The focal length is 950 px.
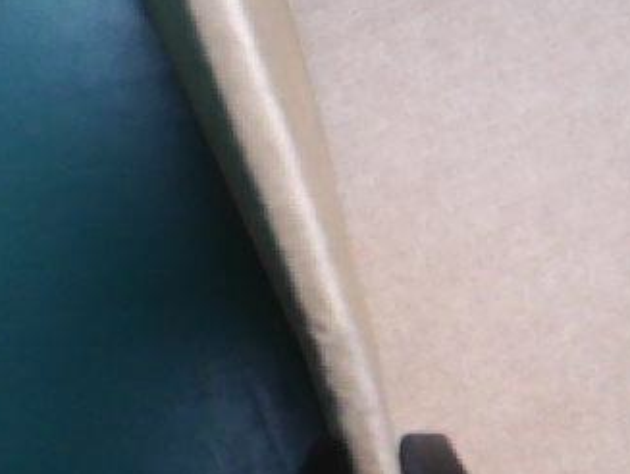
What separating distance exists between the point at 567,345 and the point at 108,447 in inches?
3.66

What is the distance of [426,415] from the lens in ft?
0.621

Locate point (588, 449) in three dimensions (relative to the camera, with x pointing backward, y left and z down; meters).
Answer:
(-0.196, -0.057, 0.045)

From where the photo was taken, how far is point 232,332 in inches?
7.22

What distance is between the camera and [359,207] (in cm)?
18.2

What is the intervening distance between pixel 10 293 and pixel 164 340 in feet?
0.094

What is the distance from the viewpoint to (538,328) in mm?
191

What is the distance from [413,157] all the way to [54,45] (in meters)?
0.068

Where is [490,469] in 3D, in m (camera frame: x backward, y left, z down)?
(-0.193, -0.036, 0.048)

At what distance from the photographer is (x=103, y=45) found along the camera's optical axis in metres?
0.172

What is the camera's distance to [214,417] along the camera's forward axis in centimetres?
18.6

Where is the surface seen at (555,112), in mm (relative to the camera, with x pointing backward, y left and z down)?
(-185, -47, -24)

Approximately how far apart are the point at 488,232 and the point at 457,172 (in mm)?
14

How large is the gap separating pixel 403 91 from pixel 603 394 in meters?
0.076

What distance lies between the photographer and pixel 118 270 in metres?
0.179

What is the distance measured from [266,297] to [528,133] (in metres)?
0.060

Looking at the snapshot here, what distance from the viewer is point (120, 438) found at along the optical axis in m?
0.184

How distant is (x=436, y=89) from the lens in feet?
0.594
